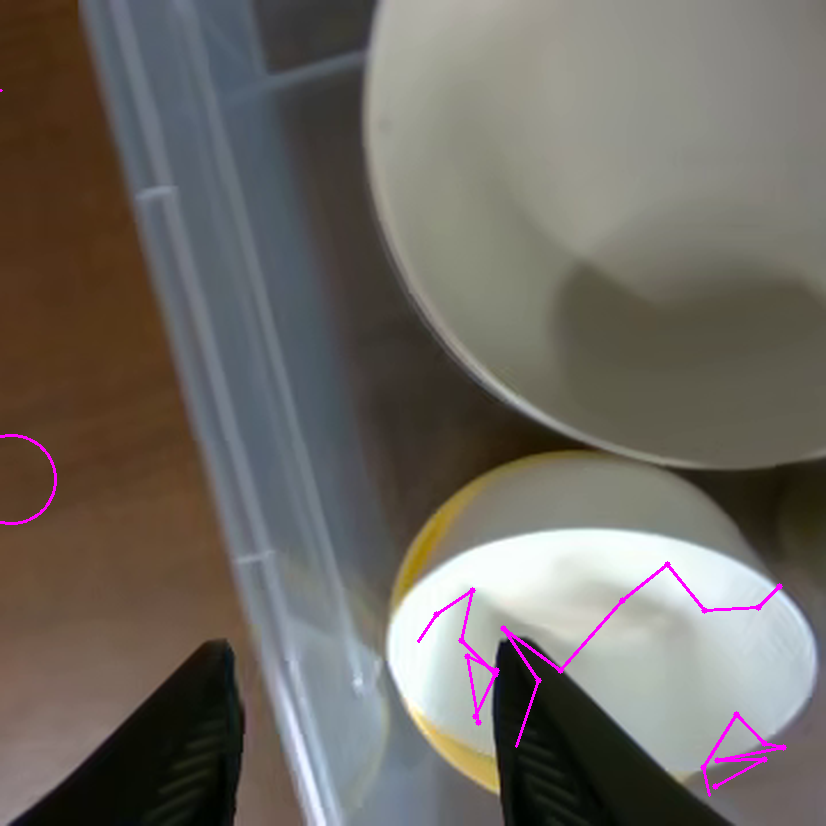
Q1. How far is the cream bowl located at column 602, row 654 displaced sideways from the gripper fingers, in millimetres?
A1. right by 77 millimeters

